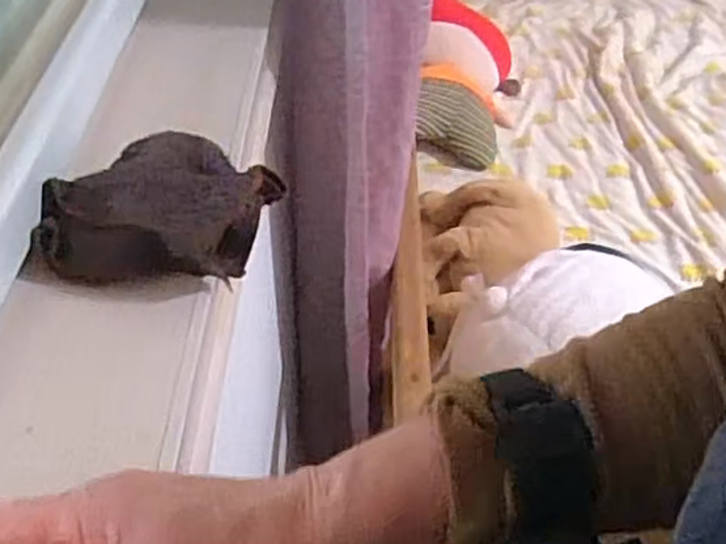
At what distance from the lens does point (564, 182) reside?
148.8 centimetres

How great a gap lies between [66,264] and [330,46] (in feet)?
1.672

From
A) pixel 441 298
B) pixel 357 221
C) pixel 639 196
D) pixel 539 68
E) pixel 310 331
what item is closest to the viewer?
pixel 357 221

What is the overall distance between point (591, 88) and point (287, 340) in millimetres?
1068

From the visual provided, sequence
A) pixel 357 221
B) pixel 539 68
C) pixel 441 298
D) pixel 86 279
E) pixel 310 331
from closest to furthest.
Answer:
pixel 86 279 → pixel 357 221 → pixel 310 331 → pixel 441 298 → pixel 539 68

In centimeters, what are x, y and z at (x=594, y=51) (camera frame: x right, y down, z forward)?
(51.2, -48.8, 180.6)

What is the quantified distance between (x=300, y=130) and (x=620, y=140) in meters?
0.825

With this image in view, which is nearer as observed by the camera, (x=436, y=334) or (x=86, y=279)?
(x=86, y=279)

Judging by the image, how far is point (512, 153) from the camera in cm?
159.3

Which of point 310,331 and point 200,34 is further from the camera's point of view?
point 310,331

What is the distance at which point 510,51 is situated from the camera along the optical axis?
5.900ft

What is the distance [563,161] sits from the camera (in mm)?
1515

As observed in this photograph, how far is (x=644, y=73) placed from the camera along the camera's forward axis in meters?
1.734

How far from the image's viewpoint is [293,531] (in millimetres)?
292

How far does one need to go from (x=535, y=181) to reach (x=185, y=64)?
0.896 metres

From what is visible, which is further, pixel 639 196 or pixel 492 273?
pixel 639 196

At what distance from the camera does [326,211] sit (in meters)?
1.022

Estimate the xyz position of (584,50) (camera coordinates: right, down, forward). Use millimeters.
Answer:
(490, -492, 1812)

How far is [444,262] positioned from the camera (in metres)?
1.231

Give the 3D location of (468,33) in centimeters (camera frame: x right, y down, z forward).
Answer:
(21.1, -47.6, 163.9)

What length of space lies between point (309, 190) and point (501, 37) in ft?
3.161

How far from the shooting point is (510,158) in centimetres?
159.5

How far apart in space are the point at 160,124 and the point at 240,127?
7.0 cm
